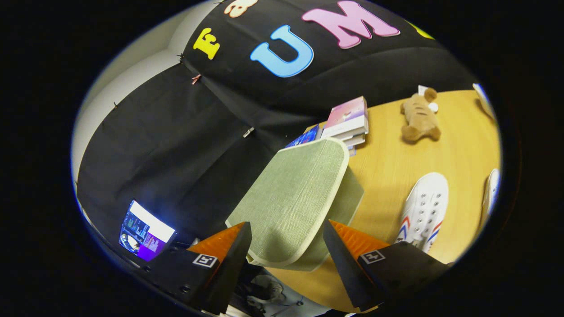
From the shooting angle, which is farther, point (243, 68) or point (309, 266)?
point (243, 68)

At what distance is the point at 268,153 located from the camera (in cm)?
115.1

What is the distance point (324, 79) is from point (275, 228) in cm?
74.6

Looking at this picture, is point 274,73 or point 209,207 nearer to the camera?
point 274,73

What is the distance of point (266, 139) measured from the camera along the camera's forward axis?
1.123m

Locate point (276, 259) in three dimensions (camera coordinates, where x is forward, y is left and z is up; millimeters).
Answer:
(148, 9, -148)

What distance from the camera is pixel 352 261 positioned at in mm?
63

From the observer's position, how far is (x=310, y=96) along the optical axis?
2.438ft

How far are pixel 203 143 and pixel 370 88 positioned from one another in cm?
105.9

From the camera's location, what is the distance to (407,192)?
22.2 cm

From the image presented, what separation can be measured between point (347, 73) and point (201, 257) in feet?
2.590

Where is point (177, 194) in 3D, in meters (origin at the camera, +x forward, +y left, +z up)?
(0.749, 0.675, -0.252)

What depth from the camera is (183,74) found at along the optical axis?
2.839 feet

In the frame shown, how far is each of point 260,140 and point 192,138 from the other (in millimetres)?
518

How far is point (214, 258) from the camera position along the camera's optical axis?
2.49 inches

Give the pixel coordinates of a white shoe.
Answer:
(424, 208)

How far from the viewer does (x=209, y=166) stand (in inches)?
35.60

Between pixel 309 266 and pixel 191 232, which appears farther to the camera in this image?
pixel 191 232
